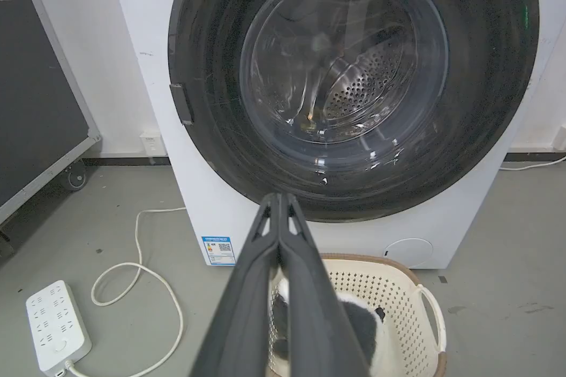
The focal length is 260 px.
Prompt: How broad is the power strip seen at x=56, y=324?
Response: 109 mm

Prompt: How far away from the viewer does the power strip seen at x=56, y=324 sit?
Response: 574 mm

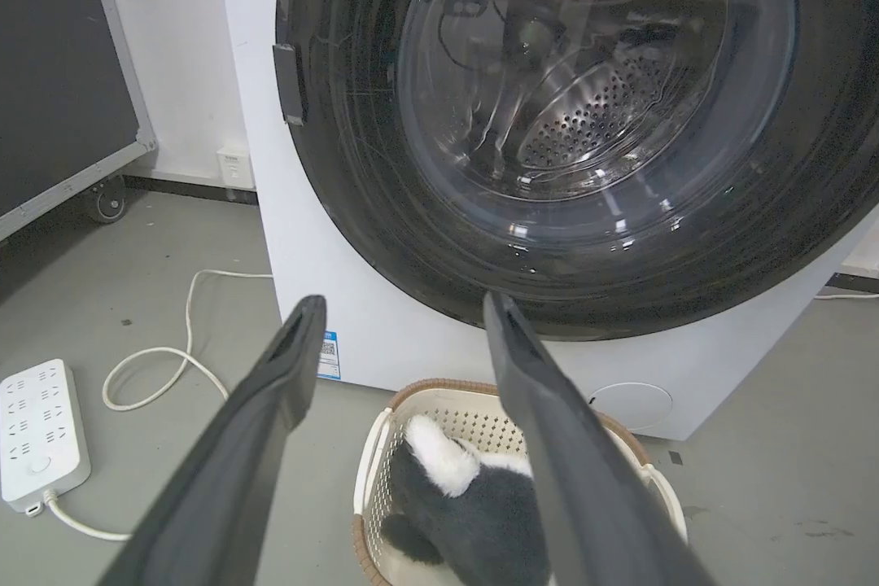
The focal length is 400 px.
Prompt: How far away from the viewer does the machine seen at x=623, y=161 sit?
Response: 385 mm

